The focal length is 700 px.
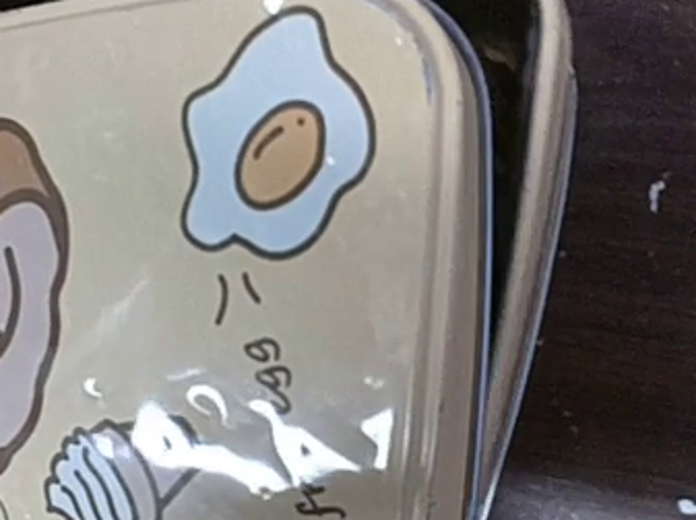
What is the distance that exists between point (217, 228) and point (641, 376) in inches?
3.78

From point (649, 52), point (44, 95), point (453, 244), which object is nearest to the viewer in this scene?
point (453, 244)

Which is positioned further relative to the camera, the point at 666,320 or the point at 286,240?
the point at 666,320

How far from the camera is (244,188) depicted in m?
0.098

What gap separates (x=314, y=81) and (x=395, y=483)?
0.181ft

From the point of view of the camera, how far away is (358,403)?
0.303 ft

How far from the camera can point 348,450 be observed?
93mm

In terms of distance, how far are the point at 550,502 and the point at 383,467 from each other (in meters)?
0.074

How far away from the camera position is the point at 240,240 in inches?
3.87

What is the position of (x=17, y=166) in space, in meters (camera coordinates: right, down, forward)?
(-0.057, -0.017, 0.113)

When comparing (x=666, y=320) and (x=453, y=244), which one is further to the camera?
(x=666, y=320)

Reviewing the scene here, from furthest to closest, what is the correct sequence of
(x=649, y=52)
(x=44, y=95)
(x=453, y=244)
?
(x=649, y=52) > (x=44, y=95) > (x=453, y=244)

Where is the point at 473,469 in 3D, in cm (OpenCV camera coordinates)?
(1.8, 2.9, 9.5)

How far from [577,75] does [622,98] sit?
0.43 inches

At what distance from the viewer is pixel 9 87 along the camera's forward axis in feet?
0.368

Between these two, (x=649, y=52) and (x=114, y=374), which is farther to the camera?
(x=649, y=52)

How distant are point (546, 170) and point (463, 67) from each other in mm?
19

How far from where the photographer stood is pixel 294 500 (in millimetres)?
97

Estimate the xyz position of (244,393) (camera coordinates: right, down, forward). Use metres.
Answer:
(-0.015, 0.019, 0.099)

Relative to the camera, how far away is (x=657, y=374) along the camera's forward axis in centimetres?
13.9

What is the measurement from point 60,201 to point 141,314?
0.025 m

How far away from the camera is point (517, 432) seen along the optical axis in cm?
15.0

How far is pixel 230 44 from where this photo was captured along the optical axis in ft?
0.319
